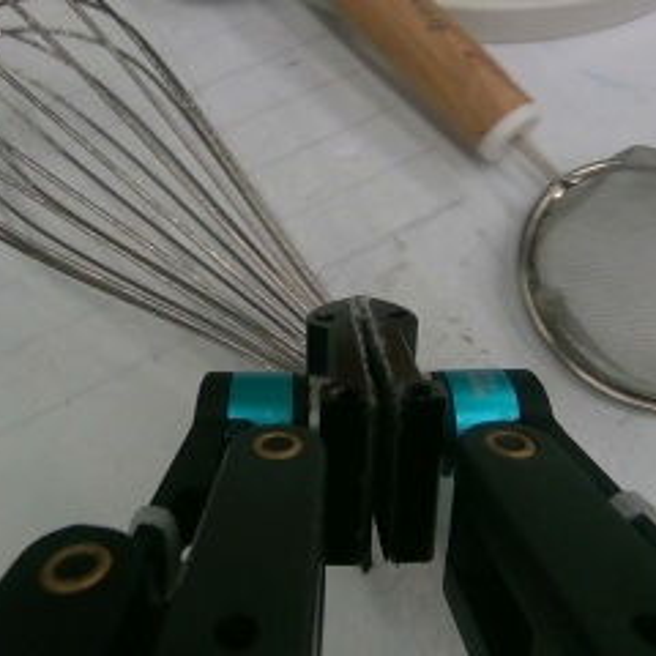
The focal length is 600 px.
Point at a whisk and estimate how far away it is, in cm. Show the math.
Pixel: (64, 143)
Endpoints: (4, 240), (190, 97)
Apparent size = √((190 − 4)² + (240 − 97)²) = 235 px
True size ≈ 7.2 cm
Depth = focal length × true size ÷ apparent size = 600 × 7.2 ÷ 235 = 18.4 cm
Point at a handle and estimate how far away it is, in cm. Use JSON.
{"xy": [438, 58], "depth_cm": 15.8}
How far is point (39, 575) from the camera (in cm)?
5.4
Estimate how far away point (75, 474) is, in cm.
13.9
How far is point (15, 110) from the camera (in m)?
0.189
